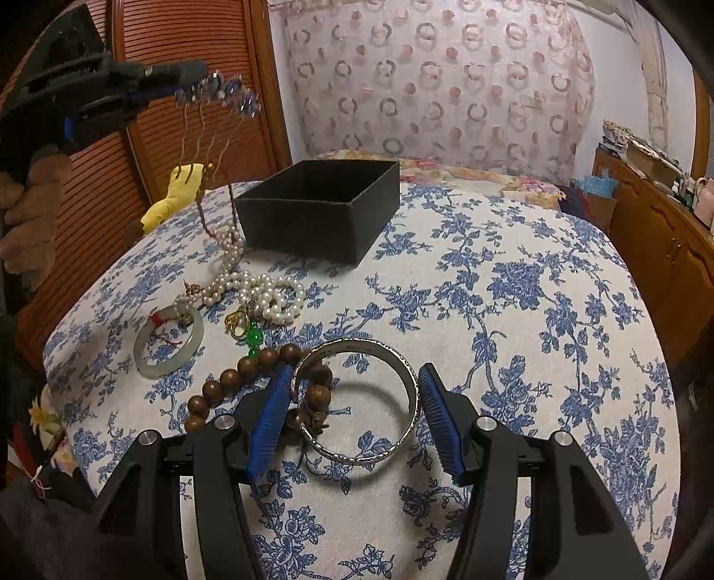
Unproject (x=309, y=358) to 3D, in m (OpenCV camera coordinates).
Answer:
(-0.023, 0.028, 0.130)

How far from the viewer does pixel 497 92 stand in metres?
1.288

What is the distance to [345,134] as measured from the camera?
1.924m

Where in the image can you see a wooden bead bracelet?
(237, 379)

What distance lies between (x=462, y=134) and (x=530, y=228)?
1855 millimetres

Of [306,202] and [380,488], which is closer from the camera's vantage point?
[380,488]

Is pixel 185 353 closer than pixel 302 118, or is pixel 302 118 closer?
pixel 185 353

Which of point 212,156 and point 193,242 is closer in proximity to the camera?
point 193,242

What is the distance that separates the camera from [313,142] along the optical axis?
2.066m

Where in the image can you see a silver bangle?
(357, 460)

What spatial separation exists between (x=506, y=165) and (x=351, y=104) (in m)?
1.258

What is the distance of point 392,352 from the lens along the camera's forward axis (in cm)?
12.8

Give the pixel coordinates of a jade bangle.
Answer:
(168,353)

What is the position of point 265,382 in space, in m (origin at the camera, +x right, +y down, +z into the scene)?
(-0.055, 0.050, 0.156)

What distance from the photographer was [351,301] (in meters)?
0.201

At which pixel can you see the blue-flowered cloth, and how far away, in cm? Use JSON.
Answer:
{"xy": [513, 312], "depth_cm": 17.6}

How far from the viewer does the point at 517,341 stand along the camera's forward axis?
15.9 centimetres

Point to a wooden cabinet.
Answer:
(661, 241)

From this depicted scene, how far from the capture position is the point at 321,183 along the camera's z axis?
0.323m

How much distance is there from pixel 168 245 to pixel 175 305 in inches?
6.45

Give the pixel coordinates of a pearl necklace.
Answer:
[259,290]

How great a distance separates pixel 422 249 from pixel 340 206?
0.290 ft

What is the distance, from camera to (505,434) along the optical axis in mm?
67
